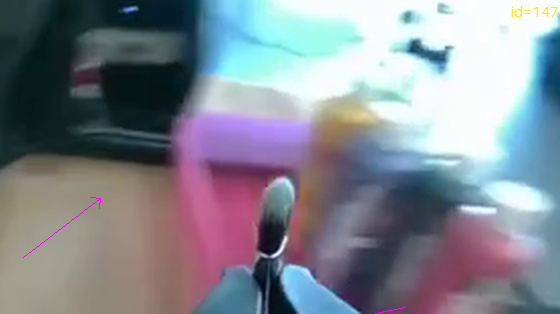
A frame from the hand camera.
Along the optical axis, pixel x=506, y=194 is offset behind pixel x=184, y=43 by eighteen centimetres.
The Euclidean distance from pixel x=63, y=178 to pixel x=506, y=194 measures thirty-five centimetres.
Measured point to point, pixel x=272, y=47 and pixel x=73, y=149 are two hundred forty-seven centimetres apart.
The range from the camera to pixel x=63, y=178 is fifty-four centimetres.
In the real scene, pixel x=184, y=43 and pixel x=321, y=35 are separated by three hundred thirteen centimetres, point to point.
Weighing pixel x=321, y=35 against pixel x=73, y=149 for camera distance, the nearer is pixel x=73, y=149.
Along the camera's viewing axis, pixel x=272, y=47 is two hundred ninety-nine centimetres out.
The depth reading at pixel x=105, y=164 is fifty-seven centimetres.
